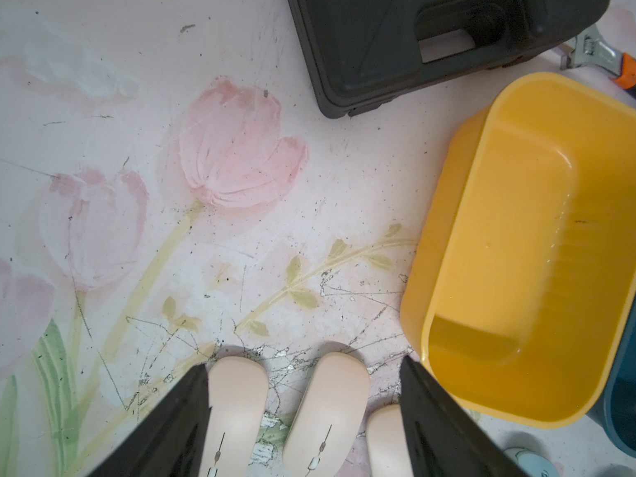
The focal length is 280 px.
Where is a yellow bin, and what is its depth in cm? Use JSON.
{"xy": [552, 189], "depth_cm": 27.5}
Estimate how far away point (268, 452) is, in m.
0.261
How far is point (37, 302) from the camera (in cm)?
23.3
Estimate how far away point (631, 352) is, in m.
0.295
